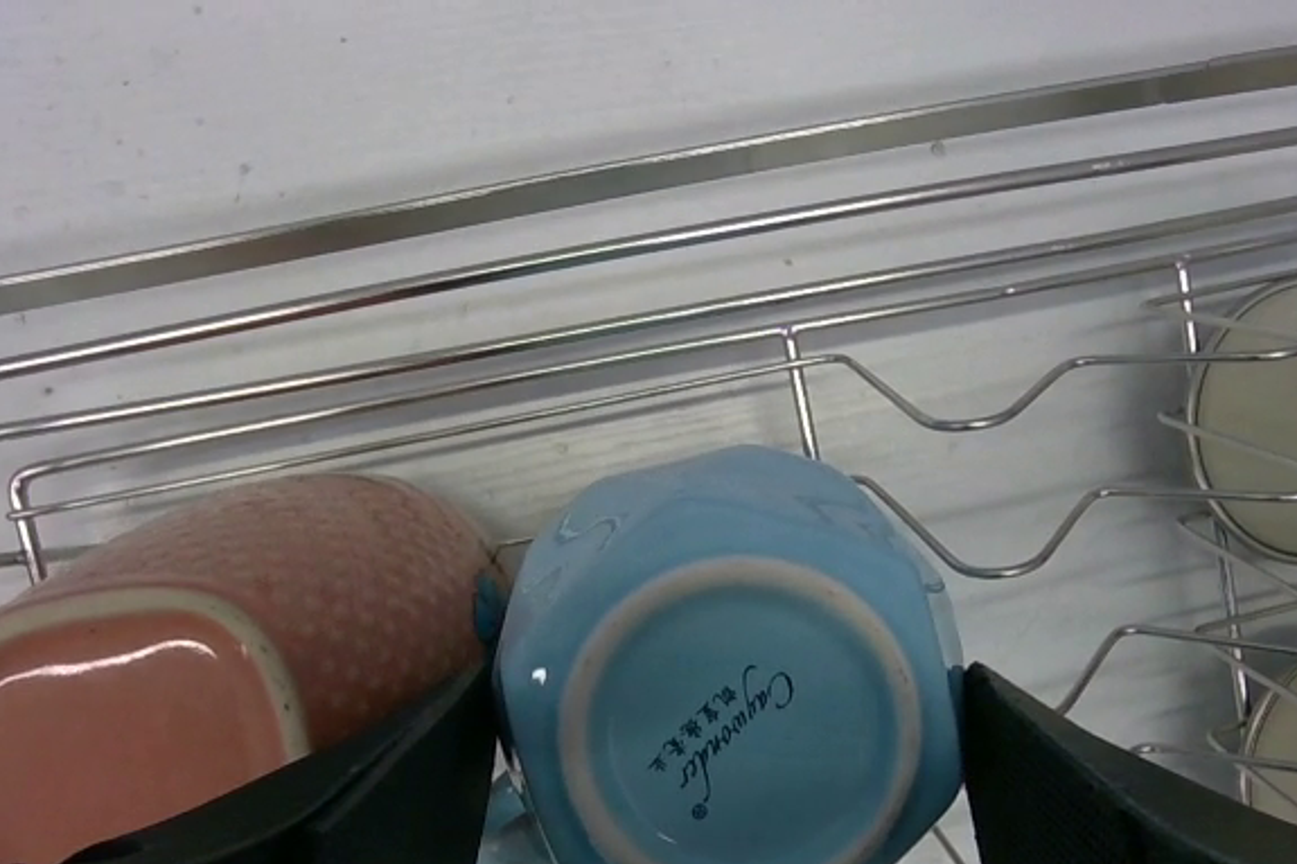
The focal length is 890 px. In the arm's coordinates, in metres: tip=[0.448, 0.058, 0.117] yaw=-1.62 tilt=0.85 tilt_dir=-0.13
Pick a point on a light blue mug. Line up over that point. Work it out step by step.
Light blue mug: pixel (729, 664)
Going straight down, the gripper lands at: (722, 662)
Gap right in the picture: about -0.002 m
Gap up in the picture: about 0.005 m
Picture right, in the arm's axes = (cos(yaw), sin(yaw)) = (cos(-1.62), sin(-1.62)) = (-0.049, -0.999)
Picture up, in the arm's axes = (-sin(yaw), cos(yaw)) = (0.999, -0.049)
Move = gap right * picture right + gap up * picture up = -0.002 * (-0.049, -0.999) + 0.005 * (0.999, -0.049) = (0.005, 0.002) m
New position = tip + move = (0.448, 0.058) + (0.005, 0.002) = (0.453, 0.060) m
Length of the move = sqrt(0.005^2 + 0.002^2) = 0.005 m
Lined up to begin with (within 0.02 m)? 0.005 < 0.02, so yes
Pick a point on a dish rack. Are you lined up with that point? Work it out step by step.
Dish rack: pixel (1201, 265)
Going straight down, the gripper lands at: (722, 662)
Gap right in the picture: about 0.150 m
Gap up in the picture: about 0.100 m
Picture right, in the arm's axes = (cos(yaw), sin(yaw)) = (cos(-1.62), sin(-1.62)) = (-0.049, -0.999)
Picture up, in the arm's axes = (-sin(yaw), cos(yaw)) = (0.999, -0.049)
Move = gap right * picture right + gap up * picture up = 0.150 * (-0.049, -0.999) + 0.100 * (0.999, -0.049) = (0.093, -0.155) m
New position = tip + move = (0.448, 0.058) + (0.093, -0.155) = (0.541, -0.097) m
Length of the move = sqrt(0.093^2 + (-0.155)^2) = 0.181 m
Lined up (within 0.02 m)? 0.181 >= 0.02, so no
